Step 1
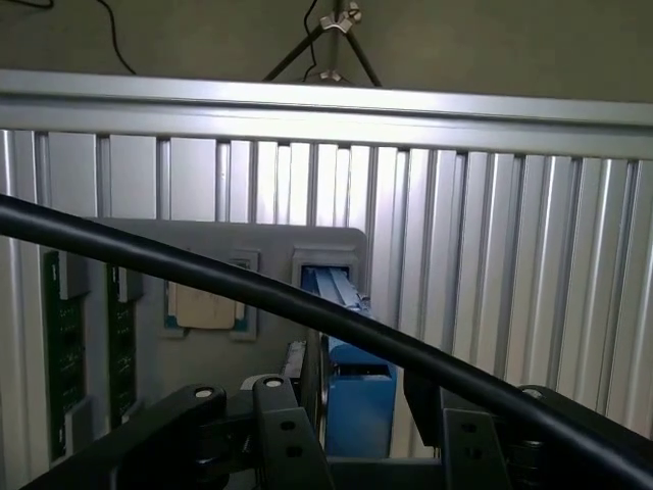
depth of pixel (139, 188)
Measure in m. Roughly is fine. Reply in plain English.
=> Estimated at 0.26 metres.
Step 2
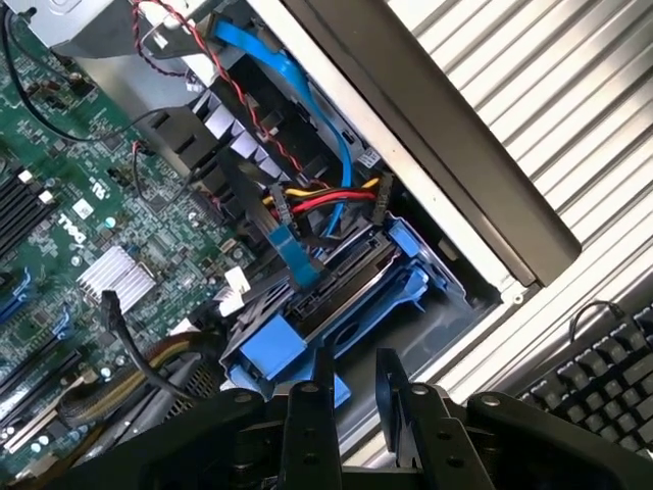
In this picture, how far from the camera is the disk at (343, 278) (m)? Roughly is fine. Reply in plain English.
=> Somewhere near 0.20 metres.
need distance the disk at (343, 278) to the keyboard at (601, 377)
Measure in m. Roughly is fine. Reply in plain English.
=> About 0.29 metres.
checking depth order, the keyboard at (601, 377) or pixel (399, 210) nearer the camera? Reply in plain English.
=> Pixel (399, 210) sits closer.
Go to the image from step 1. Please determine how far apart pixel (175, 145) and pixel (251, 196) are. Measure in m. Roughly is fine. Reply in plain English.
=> Looks like 0.06 metres.
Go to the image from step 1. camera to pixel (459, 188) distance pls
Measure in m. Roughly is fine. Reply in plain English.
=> Roughly 0.27 metres from the viewpoint.
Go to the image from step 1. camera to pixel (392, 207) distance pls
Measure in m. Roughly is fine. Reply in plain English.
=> 0.27 metres.
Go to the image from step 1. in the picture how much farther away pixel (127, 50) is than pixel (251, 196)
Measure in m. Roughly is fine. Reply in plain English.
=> 0.78 metres more distance.
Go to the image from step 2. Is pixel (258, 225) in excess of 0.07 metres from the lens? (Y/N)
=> Y
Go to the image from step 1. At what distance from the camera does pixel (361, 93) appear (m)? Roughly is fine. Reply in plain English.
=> 0.26 metres, roughly.
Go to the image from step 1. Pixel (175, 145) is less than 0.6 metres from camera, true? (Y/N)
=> Y
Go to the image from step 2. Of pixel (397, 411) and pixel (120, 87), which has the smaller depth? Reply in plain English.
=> Pixel (397, 411) is in front.
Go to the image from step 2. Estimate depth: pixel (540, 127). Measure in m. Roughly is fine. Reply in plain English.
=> That's 0.35 metres.
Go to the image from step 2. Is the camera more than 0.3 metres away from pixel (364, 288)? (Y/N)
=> N
